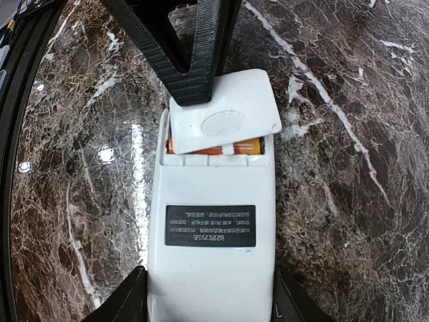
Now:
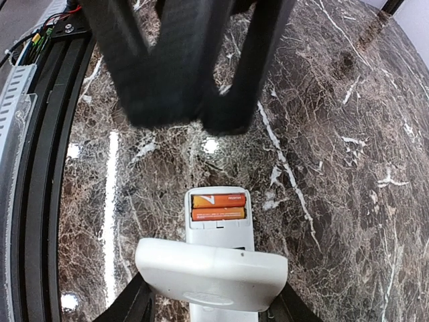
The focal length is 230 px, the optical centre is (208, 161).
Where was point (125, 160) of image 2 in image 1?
[79, 106]
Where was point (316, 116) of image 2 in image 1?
[337, 18]
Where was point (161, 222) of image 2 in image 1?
[119, 178]
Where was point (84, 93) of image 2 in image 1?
[47, 52]
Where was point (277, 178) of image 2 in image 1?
[299, 91]
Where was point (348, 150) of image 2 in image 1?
[393, 56]
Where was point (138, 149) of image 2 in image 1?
[95, 89]
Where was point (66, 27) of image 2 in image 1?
[36, 2]
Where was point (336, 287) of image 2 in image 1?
[417, 263]
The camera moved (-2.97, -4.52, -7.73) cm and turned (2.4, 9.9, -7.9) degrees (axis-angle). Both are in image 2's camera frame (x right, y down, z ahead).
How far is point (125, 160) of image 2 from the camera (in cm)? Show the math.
Same point in image 1: (79, 106)
Lens distortion: too large to triangulate
Estimated depth ≈ 20.1 cm
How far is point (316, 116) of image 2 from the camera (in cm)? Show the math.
Same point in image 1: (337, 18)
Lens distortion: too large to triangulate
Estimated depth ≈ 24.2 cm
